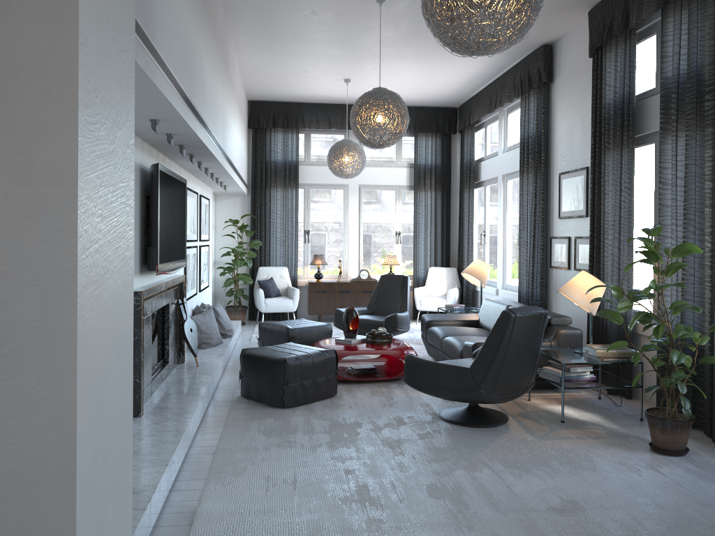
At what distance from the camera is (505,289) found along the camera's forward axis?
796 centimetres

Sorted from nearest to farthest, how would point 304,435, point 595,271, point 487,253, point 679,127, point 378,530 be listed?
point 378,530, point 304,435, point 679,127, point 595,271, point 487,253

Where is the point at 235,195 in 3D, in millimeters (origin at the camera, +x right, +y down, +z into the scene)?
(-1827, -722, 9278)

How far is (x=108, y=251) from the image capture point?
930mm

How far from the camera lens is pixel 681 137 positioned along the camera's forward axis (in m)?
4.24

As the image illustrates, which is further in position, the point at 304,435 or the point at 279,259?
the point at 279,259

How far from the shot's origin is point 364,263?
9.60 meters

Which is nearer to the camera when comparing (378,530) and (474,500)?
(378,530)

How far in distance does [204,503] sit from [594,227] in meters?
3.98

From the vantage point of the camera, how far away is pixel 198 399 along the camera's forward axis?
13.7 ft

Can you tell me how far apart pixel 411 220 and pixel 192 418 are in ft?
20.9

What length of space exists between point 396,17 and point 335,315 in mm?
3252

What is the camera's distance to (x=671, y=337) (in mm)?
3652

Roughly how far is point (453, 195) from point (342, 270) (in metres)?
2.11

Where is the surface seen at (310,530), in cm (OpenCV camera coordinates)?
(-20, 122, 262)

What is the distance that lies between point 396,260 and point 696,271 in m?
5.38

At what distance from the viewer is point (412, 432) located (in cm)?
396

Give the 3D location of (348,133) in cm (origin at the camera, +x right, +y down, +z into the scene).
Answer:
(-15, -169, 954)

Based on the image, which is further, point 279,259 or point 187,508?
point 279,259

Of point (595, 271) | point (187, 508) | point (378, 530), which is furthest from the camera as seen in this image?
point (595, 271)

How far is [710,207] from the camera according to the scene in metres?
3.92

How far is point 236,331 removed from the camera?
24.0ft

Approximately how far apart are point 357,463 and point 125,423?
2.58m
